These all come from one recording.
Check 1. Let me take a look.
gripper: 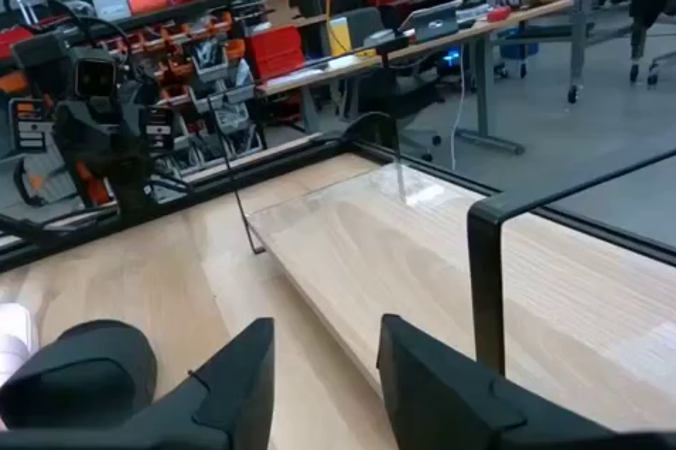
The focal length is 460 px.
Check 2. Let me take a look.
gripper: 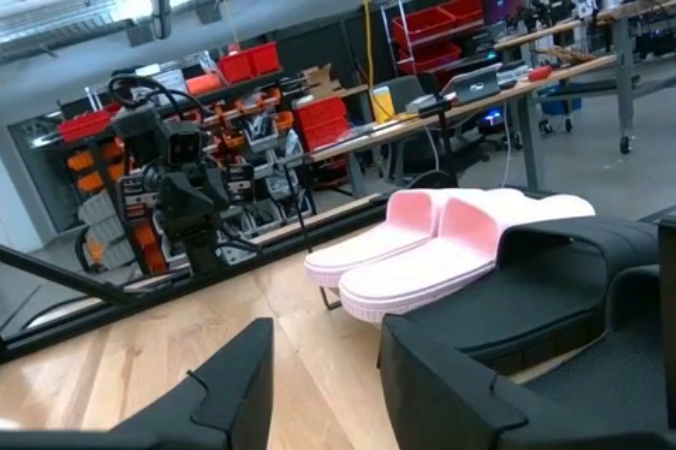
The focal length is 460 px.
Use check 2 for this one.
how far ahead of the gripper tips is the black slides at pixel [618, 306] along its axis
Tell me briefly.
Estimated 12.6 cm.

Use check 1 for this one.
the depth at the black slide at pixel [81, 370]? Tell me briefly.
33.0 cm.

